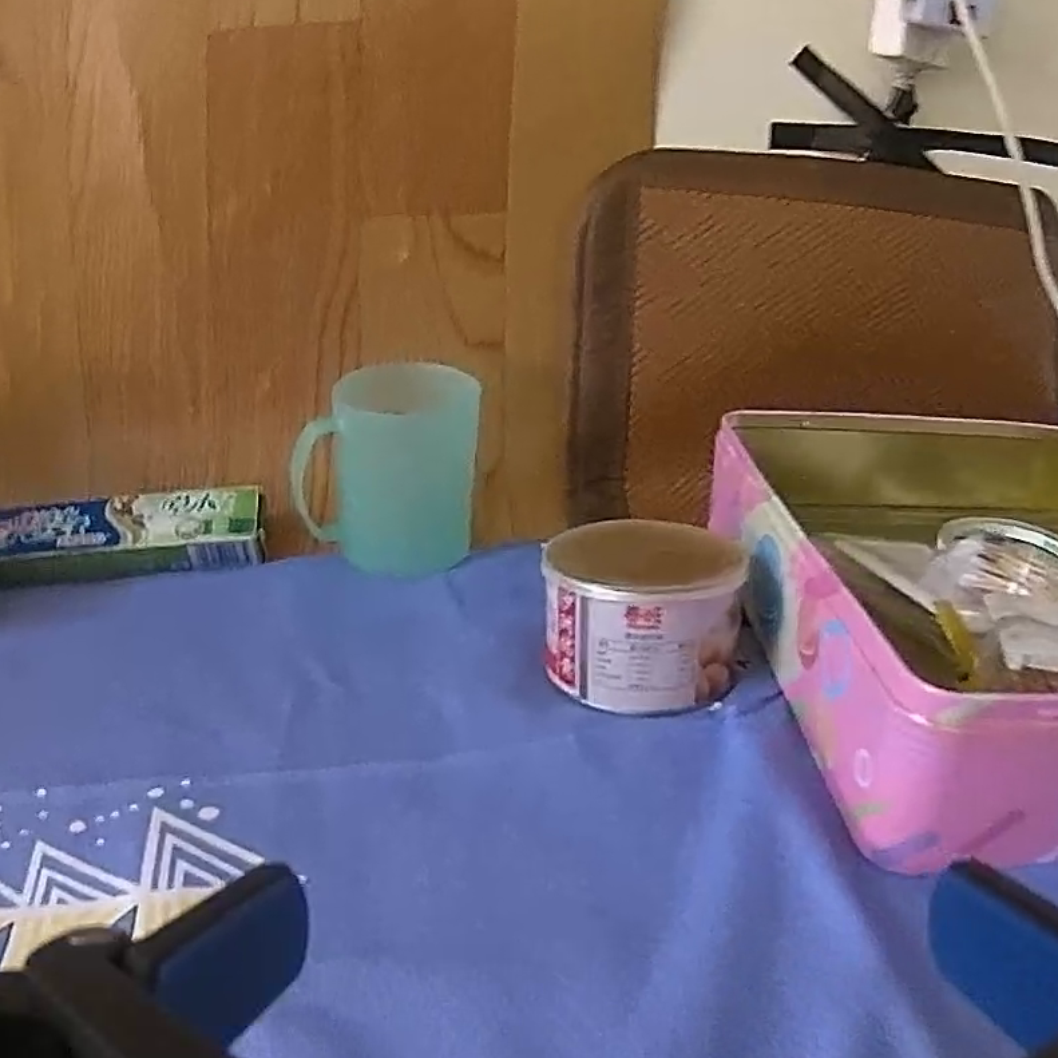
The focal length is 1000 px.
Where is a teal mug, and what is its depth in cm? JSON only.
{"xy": [403, 423], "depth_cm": 46.4}
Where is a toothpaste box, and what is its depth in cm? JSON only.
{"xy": [202, 526], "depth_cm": 49.4}
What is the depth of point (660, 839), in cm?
31.2
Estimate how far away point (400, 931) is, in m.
0.272
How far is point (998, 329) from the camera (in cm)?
59.9
